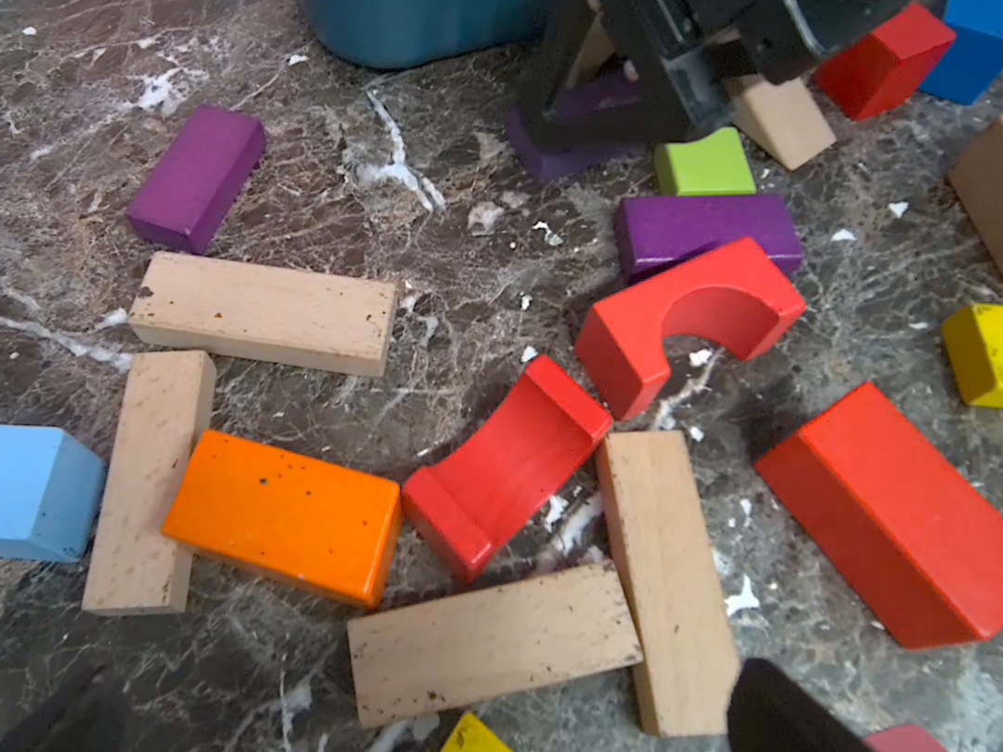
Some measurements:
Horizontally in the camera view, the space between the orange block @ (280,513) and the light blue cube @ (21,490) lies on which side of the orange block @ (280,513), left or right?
Left

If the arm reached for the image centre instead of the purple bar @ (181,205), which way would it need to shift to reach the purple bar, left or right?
Left

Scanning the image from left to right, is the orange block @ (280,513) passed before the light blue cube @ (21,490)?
No

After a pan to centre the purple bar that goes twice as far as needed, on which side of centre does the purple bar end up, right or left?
Right

